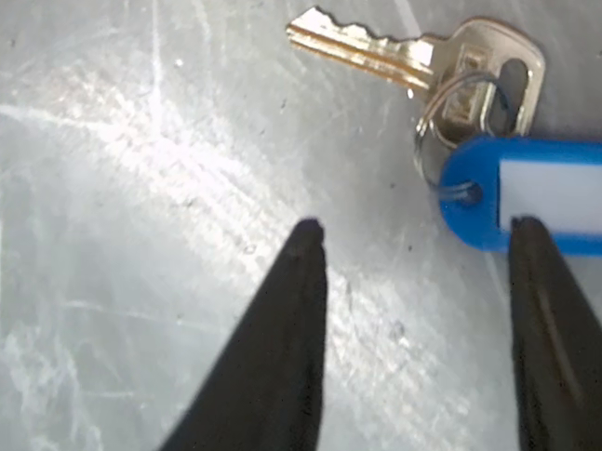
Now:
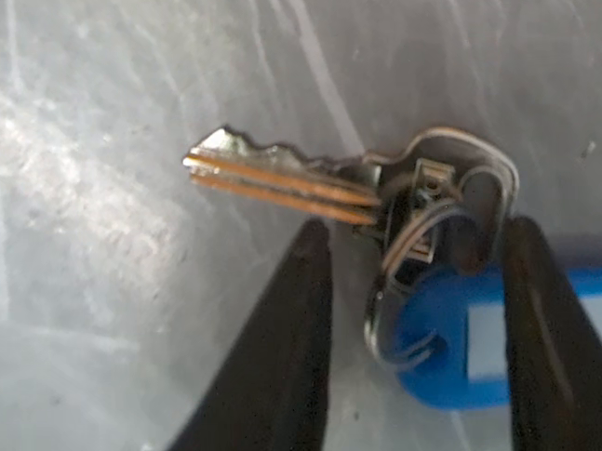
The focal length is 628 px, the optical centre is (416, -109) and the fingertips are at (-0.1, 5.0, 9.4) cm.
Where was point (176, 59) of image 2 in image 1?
out of view
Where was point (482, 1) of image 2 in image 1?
out of view
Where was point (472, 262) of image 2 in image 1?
[503, 129]
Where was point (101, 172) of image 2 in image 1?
[228, 35]
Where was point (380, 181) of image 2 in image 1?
[431, 58]
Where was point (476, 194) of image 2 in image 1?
[509, 75]
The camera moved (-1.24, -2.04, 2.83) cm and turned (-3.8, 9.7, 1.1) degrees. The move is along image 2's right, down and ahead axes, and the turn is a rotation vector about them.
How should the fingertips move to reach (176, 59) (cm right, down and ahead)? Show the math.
In image 1: out of view, so can't triangulate
Estimated depth ≈ 10.0 cm
Right of the camera ≈ -3.8 cm
Down from the camera ≈ 2.5 cm
Offset = (right, down, depth) − fingertips = (-3.8, 2.5, 10.0) − (-0.1, 5.0, 9.4) = (-3.7, -2.5, 0.6) cm
Between the fingers? no
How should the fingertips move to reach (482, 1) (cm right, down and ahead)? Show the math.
In image 1: out of view, so can't triangulate
Estimated depth ≈ 10.6 cm
Right of the camera ≈ 1.1 cm
Down from the camera ≈ 1.7 cm
Offset = (right, down, depth) − fingertips = (1.1, 1.7, 10.6) − (-0.1, 5.0, 9.4) = (1.2, -3.3, 1.2) cm
Between the fingers? no
